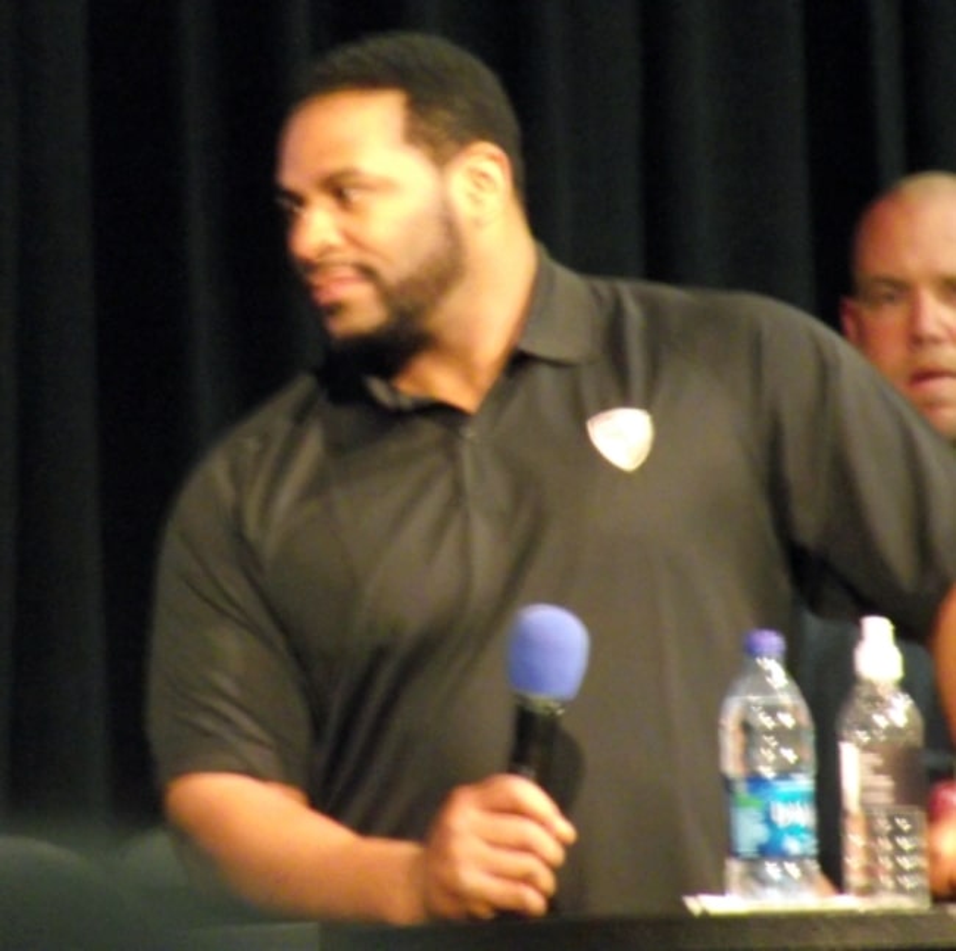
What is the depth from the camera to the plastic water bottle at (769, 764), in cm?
1211.2
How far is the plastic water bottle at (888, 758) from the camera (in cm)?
1214.9
